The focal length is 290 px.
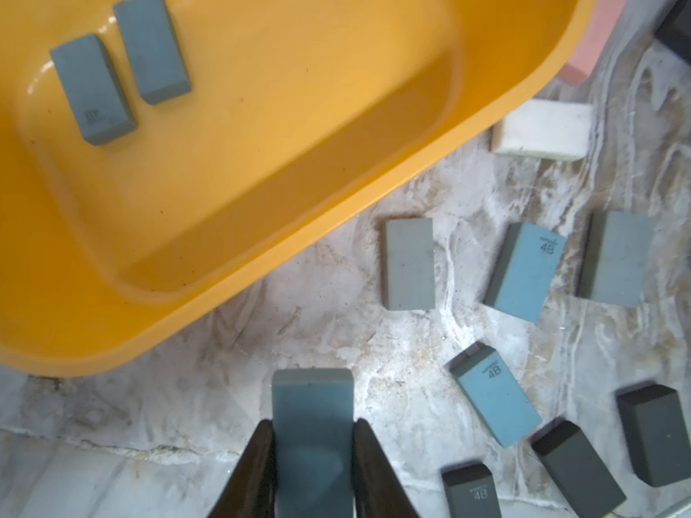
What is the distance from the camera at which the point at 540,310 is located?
0.159m

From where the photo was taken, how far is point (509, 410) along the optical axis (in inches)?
6.18

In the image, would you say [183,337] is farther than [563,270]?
No

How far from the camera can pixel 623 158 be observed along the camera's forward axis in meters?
0.174

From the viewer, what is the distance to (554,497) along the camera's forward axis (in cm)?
17.0

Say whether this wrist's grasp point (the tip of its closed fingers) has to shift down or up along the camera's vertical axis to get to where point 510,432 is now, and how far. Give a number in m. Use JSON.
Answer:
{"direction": "down", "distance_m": 0.031}

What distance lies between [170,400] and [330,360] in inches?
3.54

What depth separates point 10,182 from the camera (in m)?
0.120

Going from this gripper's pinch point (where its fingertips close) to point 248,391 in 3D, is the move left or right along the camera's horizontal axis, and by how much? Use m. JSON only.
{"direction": "left", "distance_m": 0.043}

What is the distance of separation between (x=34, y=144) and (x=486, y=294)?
24.9 centimetres

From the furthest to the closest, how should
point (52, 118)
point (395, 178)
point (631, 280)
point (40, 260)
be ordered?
point (631, 280)
point (52, 118)
point (40, 260)
point (395, 178)

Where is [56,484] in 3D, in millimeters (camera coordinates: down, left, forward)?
(118, 161, 141)

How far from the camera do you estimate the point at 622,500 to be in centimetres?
16.3

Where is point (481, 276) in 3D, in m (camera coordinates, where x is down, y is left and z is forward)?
(0.010, -0.072, 0.166)

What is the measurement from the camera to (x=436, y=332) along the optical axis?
0.535 feet

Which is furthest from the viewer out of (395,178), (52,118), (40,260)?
(52,118)

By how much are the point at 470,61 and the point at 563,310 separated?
13.1cm

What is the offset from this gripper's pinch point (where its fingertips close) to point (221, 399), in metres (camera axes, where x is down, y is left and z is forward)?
(0.018, 0.058, 0.058)

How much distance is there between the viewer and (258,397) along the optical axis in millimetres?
152

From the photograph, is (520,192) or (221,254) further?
(520,192)

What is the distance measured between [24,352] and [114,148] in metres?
0.102

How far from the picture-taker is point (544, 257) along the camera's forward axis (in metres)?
0.159

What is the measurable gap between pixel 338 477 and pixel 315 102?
0.153 m

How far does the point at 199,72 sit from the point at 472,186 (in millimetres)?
153

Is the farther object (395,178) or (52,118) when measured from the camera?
(52,118)

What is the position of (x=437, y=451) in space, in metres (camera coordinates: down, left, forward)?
(0.100, -0.050, 0.163)

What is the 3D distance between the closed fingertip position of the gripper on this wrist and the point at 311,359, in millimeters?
63
